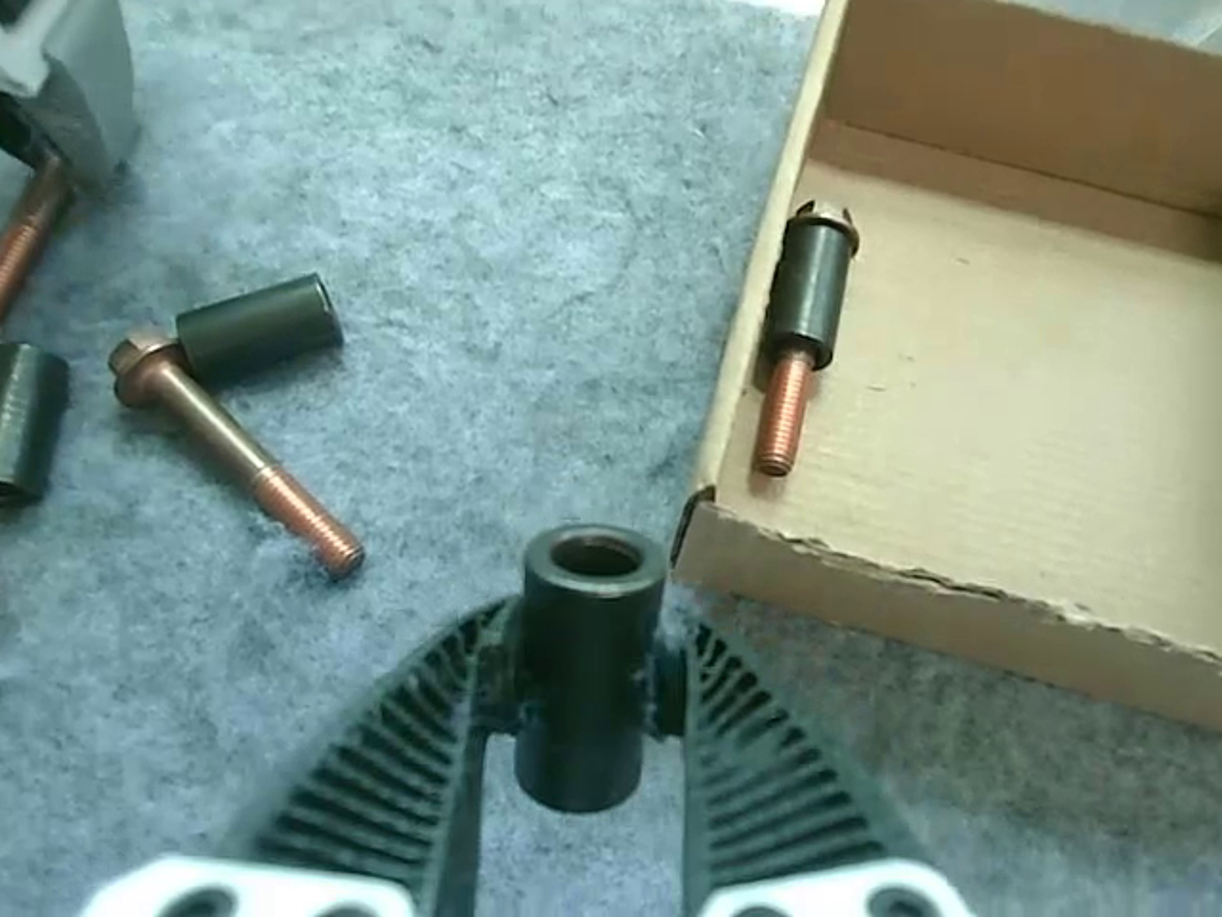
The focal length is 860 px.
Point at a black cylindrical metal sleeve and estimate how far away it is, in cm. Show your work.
Location: (583, 654)
Edge pixels: (564, 811), (599, 528)
Apparent size = √((599 − 564)² + (811 − 528)²) = 285 px
Actual size ≈ 4.0 cm
Depth = focal length × actual size ÷ apparent size = 860 × 4.0 ÷ 285 = 12.1 cm
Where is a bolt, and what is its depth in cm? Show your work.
Location: (146, 363)
Edge pixels: (120, 343), (351, 574)
Apparent size = √((351 − 120)² + (574 − 343)²) = 327 px
Actual size ≈ 7.6 cm
Depth = focal length × actual size ÷ apparent size = 860 × 7.6 ÷ 327 = 20.0 cm
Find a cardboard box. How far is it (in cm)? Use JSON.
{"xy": [999, 497], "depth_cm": 21.3}
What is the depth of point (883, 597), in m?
0.17
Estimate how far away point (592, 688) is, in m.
0.12
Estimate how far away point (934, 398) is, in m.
0.22
